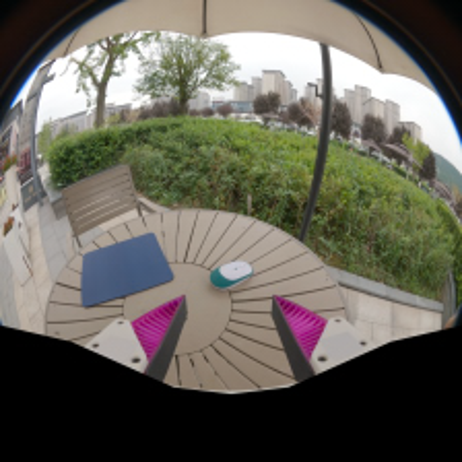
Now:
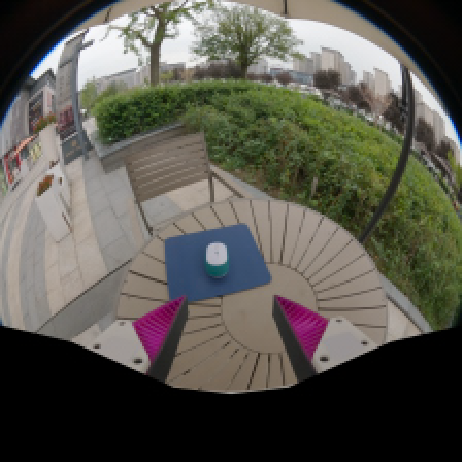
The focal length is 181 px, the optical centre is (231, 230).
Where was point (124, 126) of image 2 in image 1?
[71, 170]
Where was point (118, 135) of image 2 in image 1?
[66, 179]
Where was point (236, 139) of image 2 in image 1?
[171, 173]
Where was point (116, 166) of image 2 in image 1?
[66, 211]
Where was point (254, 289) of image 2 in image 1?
[156, 288]
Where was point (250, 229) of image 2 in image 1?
[156, 236]
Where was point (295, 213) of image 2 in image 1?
[206, 216]
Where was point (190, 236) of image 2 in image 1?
[104, 249]
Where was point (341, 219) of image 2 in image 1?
[283, 229]
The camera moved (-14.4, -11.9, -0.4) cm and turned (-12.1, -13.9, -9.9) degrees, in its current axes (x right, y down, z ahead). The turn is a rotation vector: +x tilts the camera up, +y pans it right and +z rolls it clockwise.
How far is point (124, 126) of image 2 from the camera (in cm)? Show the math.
Same point in image 1: (71, 170)
Lens distortion: too large to triangulate
Estimated depth ≈ 218.0 cm
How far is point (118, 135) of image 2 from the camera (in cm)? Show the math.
Same point in image 1: (66, 179)
Lens distortion: too large to triangulate
Estimated depth ≈ 221.3 cm
